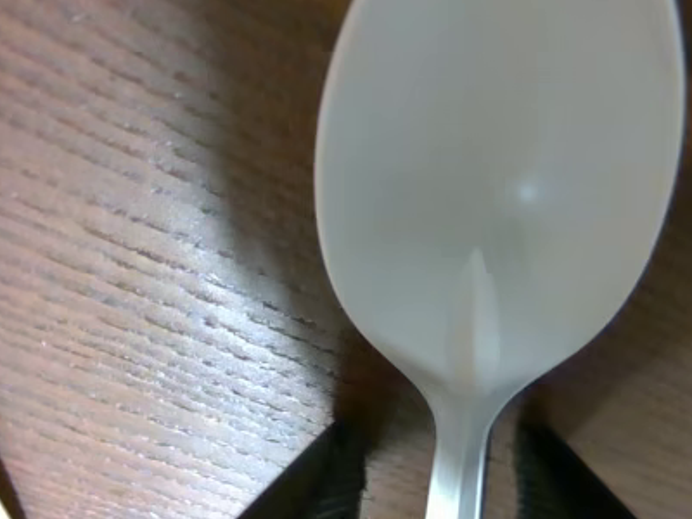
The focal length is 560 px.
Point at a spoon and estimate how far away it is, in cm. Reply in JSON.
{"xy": [502, 111], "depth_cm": 6.2}
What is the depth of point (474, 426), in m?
0.084
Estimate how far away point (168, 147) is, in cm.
7.0
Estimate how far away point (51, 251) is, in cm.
7.8
